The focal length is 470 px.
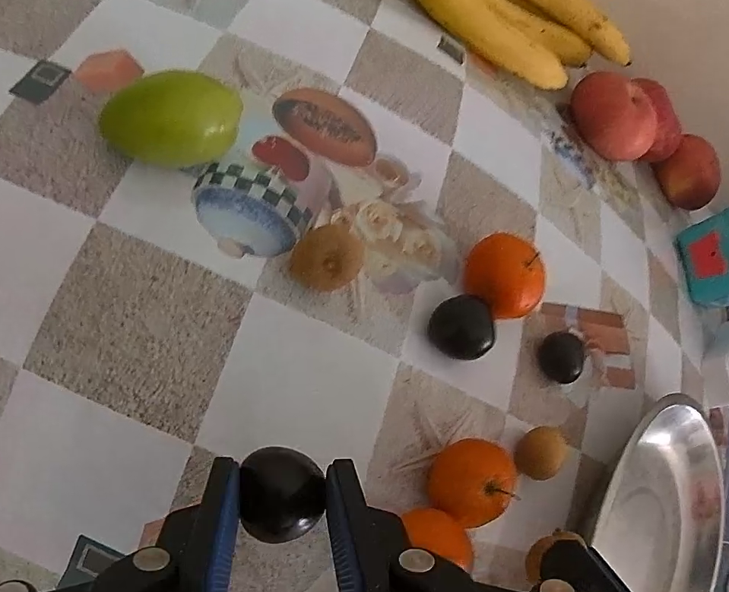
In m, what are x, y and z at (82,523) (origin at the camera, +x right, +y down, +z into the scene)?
(-0.091, 0.075, 0.120)

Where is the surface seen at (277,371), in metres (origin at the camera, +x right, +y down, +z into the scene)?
(-0.032, 0.028, 0.170)

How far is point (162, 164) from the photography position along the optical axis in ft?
0.522

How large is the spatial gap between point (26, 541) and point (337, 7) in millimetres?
307

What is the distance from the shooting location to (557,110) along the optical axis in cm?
33.4

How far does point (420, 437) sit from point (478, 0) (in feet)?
0.934

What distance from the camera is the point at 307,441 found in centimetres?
16.7

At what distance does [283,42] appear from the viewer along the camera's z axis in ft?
0.717

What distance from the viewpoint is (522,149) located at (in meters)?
0.281

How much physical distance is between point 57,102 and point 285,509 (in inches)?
7.25

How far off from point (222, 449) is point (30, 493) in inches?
2.78

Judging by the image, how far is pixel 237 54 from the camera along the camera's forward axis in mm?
204

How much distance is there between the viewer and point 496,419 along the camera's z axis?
0.700 feet

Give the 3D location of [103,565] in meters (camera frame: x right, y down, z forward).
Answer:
(-0.084, 0.089, 0.118)

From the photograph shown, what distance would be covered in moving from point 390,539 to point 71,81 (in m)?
0.212

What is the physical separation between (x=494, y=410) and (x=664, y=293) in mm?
238

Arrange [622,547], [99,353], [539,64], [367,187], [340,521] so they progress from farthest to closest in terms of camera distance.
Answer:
1. [539,64]
2. [622,547]
3. [367,187]
4. [99,353]
5. [340,521]

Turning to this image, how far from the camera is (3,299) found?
5.03 inches

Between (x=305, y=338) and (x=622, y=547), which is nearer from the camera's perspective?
(x=305, y=338)

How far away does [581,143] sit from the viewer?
0.334m

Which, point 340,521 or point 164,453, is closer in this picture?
point 340,521

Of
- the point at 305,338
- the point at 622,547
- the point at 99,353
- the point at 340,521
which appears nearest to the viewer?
the point at 340,521

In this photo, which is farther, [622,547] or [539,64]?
[539,64]
